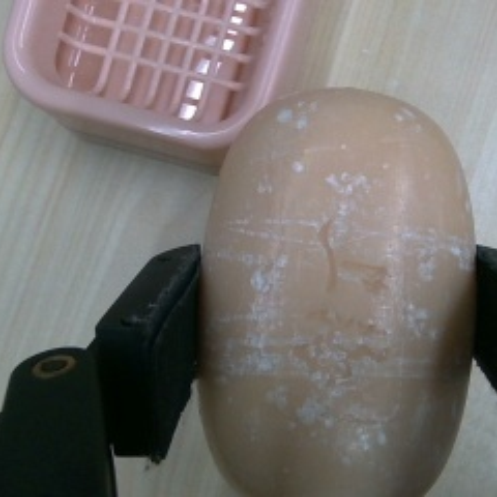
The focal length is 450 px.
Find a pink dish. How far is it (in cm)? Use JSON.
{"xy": [156, 71], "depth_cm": 15.0}
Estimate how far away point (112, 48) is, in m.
0.150
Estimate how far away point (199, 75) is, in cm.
15.0
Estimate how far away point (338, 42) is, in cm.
16.7
